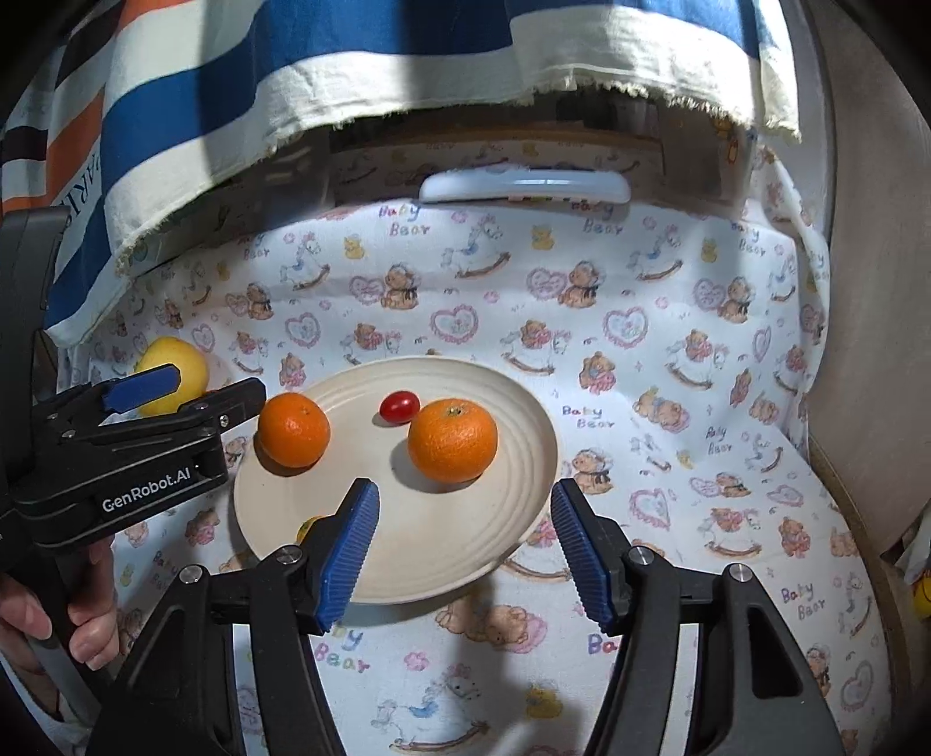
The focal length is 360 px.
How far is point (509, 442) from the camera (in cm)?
22.2
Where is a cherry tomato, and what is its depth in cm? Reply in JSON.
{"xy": [399, 407], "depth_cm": 23.8}
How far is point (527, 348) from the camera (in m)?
0.27
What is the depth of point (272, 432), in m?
0.19
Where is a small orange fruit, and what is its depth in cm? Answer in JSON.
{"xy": [454, 434], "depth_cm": 18.2}
